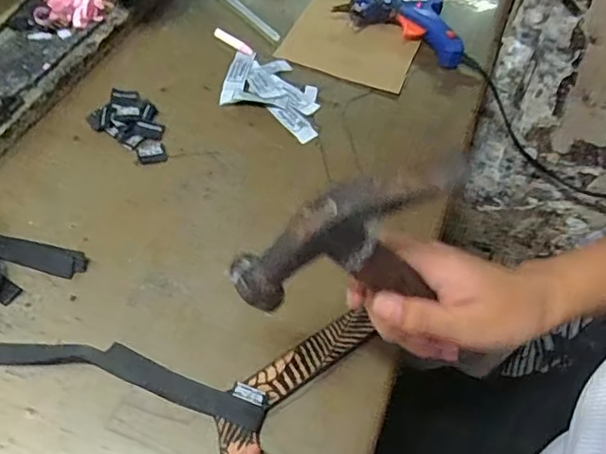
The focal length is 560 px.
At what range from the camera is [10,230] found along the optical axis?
0.440 metres

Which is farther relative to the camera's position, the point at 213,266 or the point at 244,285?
the point at 213,266

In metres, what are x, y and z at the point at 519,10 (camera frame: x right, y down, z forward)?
(0.216, -0.215, 0.563)

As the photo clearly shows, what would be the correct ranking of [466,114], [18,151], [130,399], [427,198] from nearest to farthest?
[427,198] < [130,399] < [18,151] < [466,114]

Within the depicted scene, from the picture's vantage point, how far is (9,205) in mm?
452

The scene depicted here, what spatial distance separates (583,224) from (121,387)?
53.3cm

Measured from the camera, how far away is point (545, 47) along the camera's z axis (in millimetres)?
535

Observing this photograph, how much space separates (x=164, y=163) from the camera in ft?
1.613

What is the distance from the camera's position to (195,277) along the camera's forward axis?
0.429 metres

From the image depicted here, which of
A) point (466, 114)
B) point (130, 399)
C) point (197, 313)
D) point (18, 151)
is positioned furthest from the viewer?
point (466, 114)

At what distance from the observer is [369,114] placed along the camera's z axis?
1.783ft

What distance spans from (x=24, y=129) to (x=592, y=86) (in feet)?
1.672

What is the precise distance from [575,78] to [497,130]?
0.437 feet

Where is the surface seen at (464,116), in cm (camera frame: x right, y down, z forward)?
(15.5, -10.6, 54.1)

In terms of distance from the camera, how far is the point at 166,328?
15.80 inches

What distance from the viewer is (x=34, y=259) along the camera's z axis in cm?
42.3

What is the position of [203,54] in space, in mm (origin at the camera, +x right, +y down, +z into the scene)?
(-104, -178, 583)

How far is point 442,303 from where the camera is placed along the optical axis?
1.021ft

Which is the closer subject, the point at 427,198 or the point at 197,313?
the point at 427,198

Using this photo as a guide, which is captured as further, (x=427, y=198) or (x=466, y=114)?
(x=466, y=114)

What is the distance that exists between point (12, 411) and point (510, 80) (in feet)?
1.846

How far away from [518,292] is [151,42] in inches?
17.60

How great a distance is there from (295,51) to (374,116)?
0.114m
